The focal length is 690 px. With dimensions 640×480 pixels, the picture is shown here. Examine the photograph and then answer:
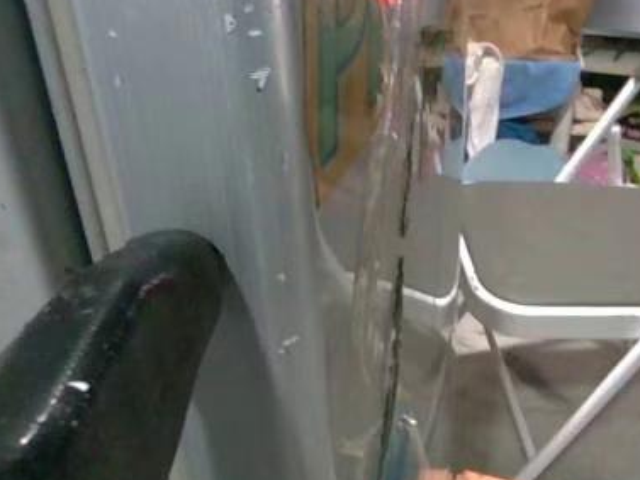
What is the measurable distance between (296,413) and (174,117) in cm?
5.0

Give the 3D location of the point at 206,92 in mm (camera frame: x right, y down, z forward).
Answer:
(-14, -19, 90)

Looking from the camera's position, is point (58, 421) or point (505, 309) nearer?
point (58, 421)

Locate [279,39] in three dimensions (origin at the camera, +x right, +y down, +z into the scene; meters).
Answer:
(-0.005, -0.025, 0.087)

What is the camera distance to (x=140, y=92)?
9.3 centimetres

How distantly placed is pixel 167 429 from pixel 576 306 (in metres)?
0.775

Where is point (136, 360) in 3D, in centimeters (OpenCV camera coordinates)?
(-1.9, 1.2, 7.4)

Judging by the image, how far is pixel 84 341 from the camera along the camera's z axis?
70 millimetres

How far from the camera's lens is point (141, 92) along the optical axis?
93mm

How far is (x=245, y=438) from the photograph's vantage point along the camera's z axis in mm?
116

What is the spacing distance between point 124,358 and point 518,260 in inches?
33.36

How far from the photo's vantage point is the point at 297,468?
0.384ft

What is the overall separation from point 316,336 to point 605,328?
762 millimetres

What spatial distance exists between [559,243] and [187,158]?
0.882 m

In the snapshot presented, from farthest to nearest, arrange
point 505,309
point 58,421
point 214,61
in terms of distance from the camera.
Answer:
point 505,309, point 214,61, point 58,421

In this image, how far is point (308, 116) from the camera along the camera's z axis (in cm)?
9.7

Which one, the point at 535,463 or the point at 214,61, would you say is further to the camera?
the point at 535,463

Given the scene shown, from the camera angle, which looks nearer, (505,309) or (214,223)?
(214,223)

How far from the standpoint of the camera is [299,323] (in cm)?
10.6

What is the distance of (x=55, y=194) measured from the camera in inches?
4.26

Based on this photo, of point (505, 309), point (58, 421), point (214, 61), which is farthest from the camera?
point (505, 309)

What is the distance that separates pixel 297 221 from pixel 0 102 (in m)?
0.043

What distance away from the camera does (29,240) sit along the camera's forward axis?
109 mm
